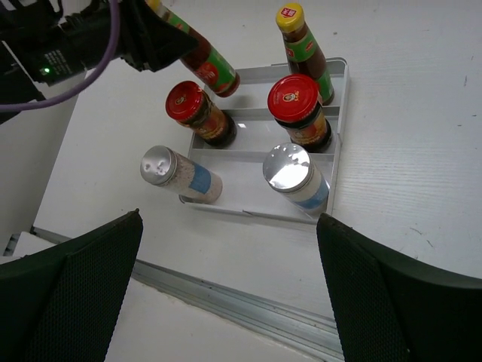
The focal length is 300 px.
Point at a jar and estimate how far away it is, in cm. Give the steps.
Position in the image: (306, 59)
Opposite edges: (287, 59), (321, 50)
Span in pixels = √((321 − 287)² + (59 − 50)²) = 35 px
Actual span ≈ 4.6 cm
Distance from the camera = focal length × actual span / span in pixels = 300 × 4.6 / 35 = 39.4 cm
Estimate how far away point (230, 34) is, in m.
0.646
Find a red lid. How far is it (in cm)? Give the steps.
Position in the image: (294, 96)
Opposite edges: (274, 116), (311, 79)
Span in pixels = √((311 − 274)² + (116 − 79)²) = 52 px
Actual span ≈ 6.4 cm
Distance from the camera = focal length × actual span / span in pixels = 300 × 6.4 / 52 = 36.9 cm
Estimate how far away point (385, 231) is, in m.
0.414
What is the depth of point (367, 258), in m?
0.089
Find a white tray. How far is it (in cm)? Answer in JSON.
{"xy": [246, 195], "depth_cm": 52.0}
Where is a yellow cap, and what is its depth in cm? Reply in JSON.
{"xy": [290, 15], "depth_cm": 33.9}
